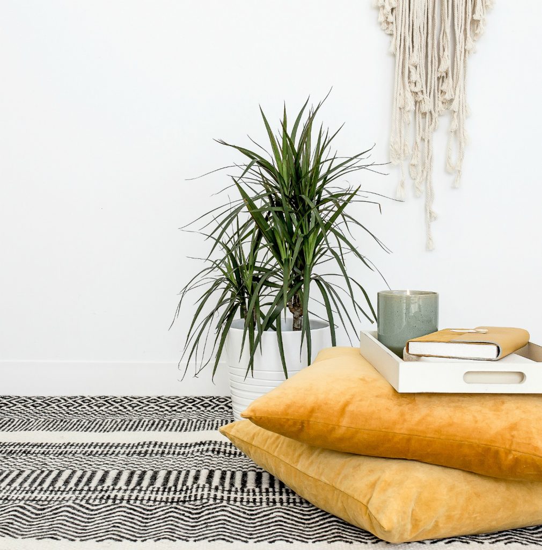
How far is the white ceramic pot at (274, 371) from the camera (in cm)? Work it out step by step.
Edge pixels: (225, 344), (331, 344)
Real span ≈ 27.1 cm
Span in the image = 331 − 225 = 106 px
Focal length ≈ 520 px
Depth = focal length × real span ÷ span in the image = 520 × 27.1 ÷ 106 = 132.9 cm
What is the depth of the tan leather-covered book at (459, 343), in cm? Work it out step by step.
Edge pixels: (406, 343), (528, 343)
Real span ≈ 20.3 cm
Span in the image = 528 − 406 = 122 px
Depth = focal length × real span ÷ span in the image = 520 × 20.3 ÷ 122 = 86.5 cm
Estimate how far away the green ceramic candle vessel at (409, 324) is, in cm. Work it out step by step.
Edge pixels: (401, 290), (401, 358)
Real span ≈ 13.6 cm
Span in the image = 358 − 290 = 68 px
Depth = focal length × real span ÷ span in the image = 520 × 13.6 ÷ 68 = 104.0 cm
